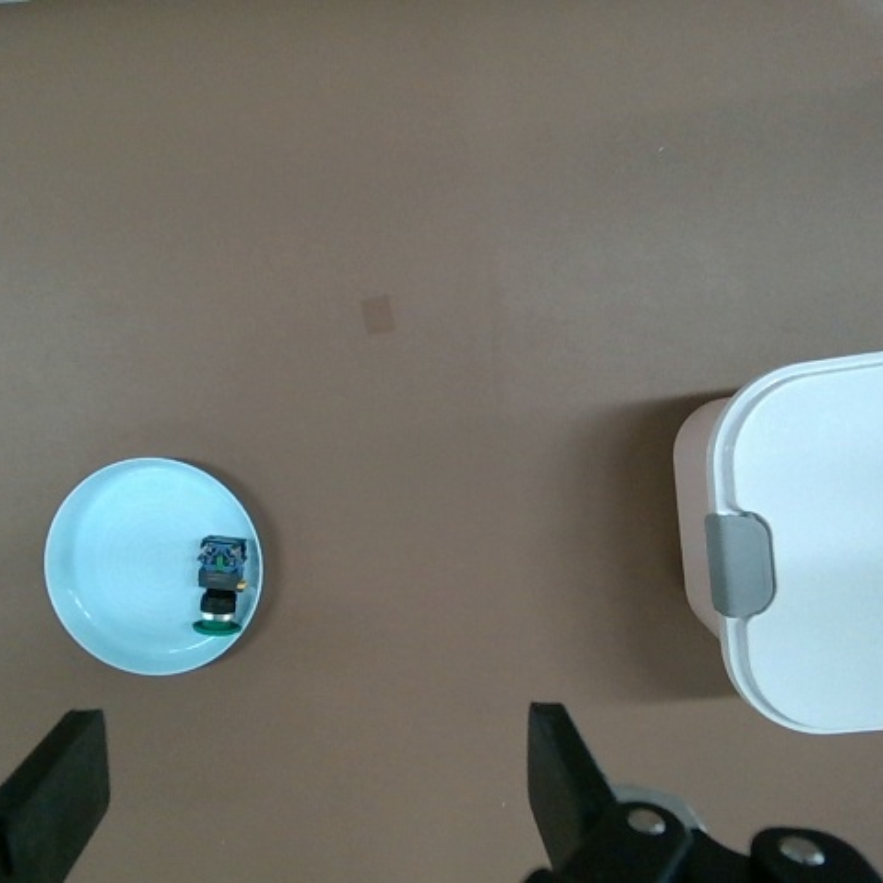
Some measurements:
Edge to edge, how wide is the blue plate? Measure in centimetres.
around 18.4 cm
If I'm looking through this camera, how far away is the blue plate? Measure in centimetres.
around 61.2 cm
